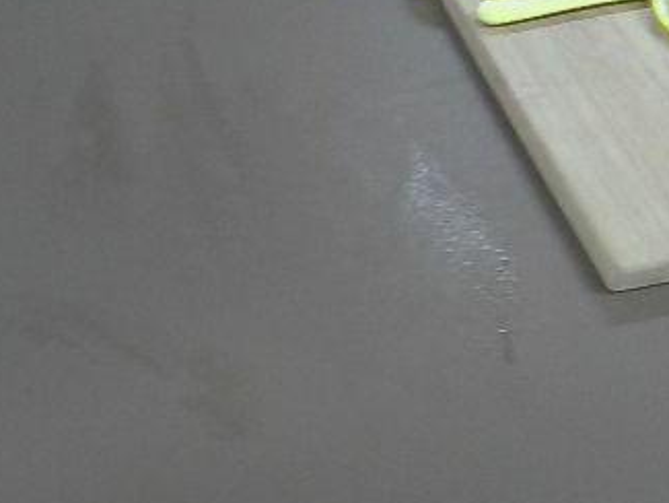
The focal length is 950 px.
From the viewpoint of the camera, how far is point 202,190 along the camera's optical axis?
0.514 meters

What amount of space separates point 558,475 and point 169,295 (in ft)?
0.654

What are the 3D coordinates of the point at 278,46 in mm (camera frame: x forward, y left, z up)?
(610, 35, 129)

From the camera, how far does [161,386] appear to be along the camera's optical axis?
1.383ft

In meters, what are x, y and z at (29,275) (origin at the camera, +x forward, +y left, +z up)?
(0.470, 0.149, -0.012)

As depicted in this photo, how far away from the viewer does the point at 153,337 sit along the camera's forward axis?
0.442 metres

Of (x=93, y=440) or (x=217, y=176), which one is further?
(x=217, y=176)

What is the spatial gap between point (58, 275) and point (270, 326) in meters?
0.111

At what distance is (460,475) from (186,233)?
192 millimetres

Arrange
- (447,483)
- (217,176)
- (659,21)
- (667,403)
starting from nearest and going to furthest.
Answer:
(447,483) → (667,403) → (217,176) → (659,21)

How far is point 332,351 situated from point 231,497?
86 millimetres

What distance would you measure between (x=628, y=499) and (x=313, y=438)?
0.132m

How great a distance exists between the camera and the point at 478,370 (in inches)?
16.84

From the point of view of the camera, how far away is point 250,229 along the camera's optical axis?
0.492 meters

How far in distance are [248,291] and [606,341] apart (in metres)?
0.171

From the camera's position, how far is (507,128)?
551mm

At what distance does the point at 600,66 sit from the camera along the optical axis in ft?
1.849

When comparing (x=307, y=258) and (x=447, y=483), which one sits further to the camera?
(x=307, y=258)

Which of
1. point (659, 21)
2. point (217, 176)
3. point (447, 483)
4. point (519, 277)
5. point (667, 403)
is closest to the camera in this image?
point (447, 483)

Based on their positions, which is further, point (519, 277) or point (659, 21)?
point (659, 21)

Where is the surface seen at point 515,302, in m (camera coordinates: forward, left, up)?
(0.457, -0.087, -0.024)

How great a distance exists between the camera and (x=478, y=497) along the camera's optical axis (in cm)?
38.2

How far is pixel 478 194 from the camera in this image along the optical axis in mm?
511
